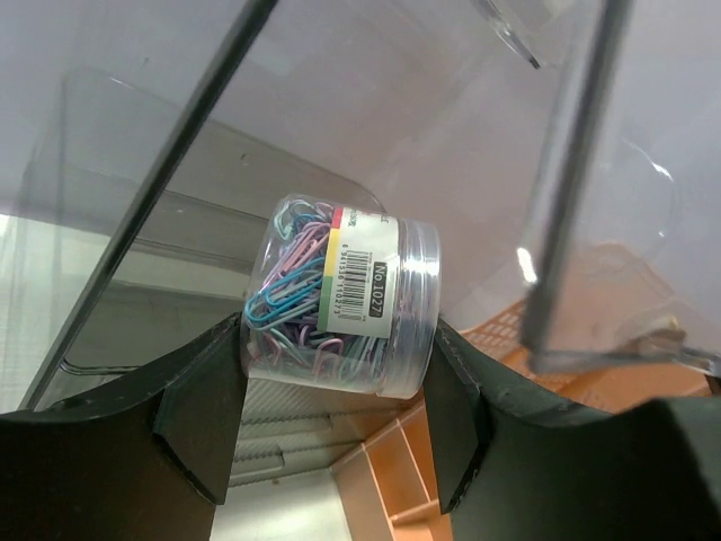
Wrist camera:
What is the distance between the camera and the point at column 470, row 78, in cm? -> 39.0 centimeters from the camera.
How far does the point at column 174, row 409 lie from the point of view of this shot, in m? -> Estimated at 0.071 meters.
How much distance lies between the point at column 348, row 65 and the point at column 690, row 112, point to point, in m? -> I get 0.464 meters.
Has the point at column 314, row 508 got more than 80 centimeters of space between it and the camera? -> Nope.
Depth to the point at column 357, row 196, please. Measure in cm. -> It's roughly 43.8 centimeters from the lens.
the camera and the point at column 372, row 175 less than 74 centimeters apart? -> Yep.
